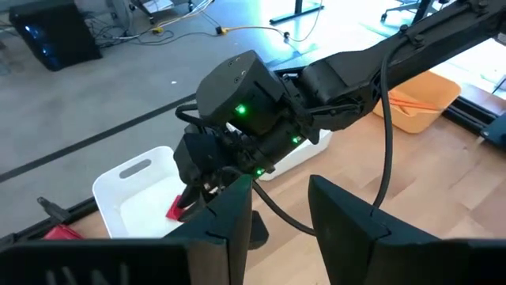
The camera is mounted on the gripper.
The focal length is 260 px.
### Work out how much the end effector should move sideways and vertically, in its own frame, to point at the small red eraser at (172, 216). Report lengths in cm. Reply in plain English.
In the tool frame, pointing the fingers straight at the small red eraser at (172, 216) calls for a shift of 15.5 centimeters left and 21.3 centimeters down.

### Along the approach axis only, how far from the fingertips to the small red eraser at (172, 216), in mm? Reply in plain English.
The small red eraser at (172, 216) lies ahead of the gripper tips, along the gripper axis, by 278 millimeters.

